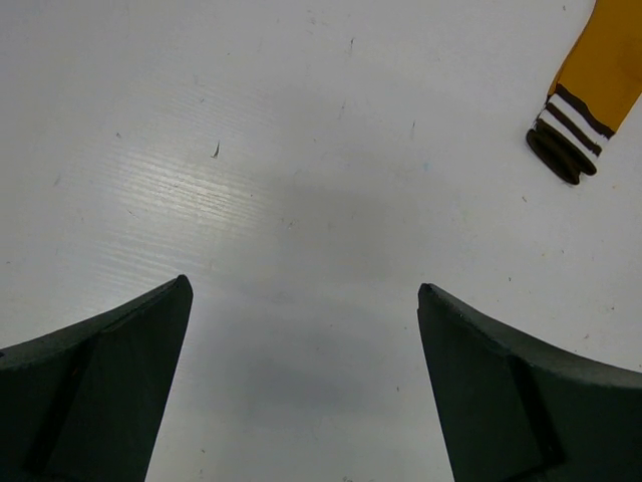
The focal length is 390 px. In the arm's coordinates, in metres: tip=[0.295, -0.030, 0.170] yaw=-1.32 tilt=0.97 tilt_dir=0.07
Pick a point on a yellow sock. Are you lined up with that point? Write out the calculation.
Yellow sock: pixel (596, 87)
Going straight down, the gripper lands at: (259, 279)
Offset right in the picture ≈ 0.315 m
Offset up in the picture ≈ 0.187 m
Picture right, in the arm's axes = (cos(yaw), sin(yaw)) = (cos(-1.32), sin(-1.32)) = (0.248, -0.969)
Picture up, in the arm's axes = (-sin(yaw), cos(yaw)) = (0.969, 0.248)
Move = offset right × picture right + offset up × picture up = 0.315 × (0.248, -0.969) + 0.187 × (0.969, 0.248) = (0.259, -0.259) m
New position = tip + move = (0.295, -0.030) + (0.259, -0.259) = (0.554, -0.289) m
Length of the move = √(0.259² + (-0.259)²) = 0.366 m
Lined up (within 0.02 m)? 0.366 ≥ 0.02, so no
